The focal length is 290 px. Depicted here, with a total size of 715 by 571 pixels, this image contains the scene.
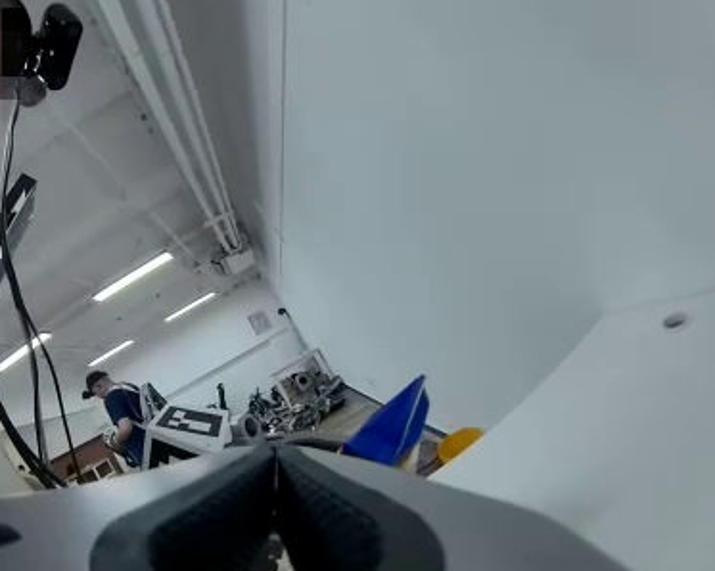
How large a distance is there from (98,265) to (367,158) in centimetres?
425.2

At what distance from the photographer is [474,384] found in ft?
4.068

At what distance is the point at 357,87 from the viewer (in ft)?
2.819

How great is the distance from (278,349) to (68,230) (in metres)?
4.195

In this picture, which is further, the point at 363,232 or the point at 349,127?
the point at 363,232

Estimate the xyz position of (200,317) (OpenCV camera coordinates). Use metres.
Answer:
(-3.113, 0.620, 5.204)

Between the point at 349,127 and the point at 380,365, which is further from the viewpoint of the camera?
the point at 380,365

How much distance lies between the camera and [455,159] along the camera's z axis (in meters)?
0.744

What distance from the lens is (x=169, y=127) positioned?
1599 mm

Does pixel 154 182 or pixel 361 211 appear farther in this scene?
pixel 154 182

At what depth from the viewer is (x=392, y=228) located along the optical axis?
3.947ft

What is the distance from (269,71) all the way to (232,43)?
42.8 cm

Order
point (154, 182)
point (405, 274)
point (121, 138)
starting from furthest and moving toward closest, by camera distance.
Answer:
point (154, 182) → point (121, 138) → point (405, 274)

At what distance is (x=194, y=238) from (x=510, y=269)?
4623 millimetres

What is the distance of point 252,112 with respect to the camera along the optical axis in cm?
166.9

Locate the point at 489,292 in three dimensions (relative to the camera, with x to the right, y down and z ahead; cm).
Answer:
(40.4, 1.7, 89.7)

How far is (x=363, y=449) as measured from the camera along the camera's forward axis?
0.688 ft

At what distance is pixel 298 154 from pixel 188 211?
3.018m

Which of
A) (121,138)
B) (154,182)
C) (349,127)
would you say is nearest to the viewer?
(349,127)

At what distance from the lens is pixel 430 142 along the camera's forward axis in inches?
30.69

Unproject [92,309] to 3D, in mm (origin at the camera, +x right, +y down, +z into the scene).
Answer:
(-4548, 358, 3703)

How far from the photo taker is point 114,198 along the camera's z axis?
8.475 ft

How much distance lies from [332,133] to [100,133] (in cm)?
256.0
